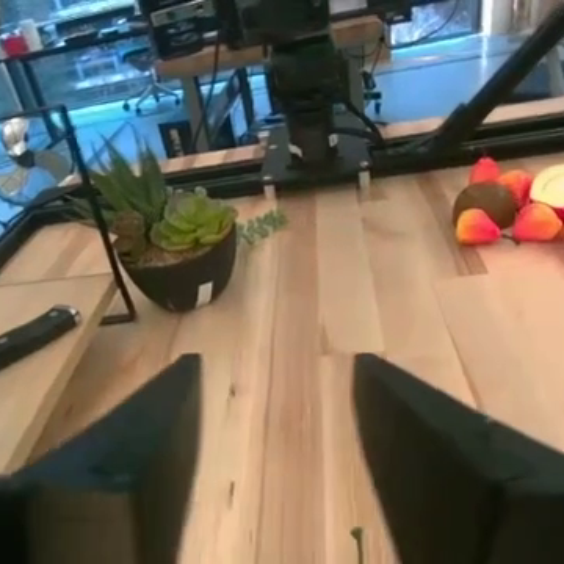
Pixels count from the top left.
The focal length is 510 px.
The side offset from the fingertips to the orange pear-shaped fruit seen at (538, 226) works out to 22.9 cm right.
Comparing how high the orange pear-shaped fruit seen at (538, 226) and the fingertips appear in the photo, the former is higher.
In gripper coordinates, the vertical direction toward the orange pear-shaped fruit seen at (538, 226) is down.
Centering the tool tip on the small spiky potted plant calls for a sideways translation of 6.6 cm left.
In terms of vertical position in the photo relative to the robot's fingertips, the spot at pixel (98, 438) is further down.
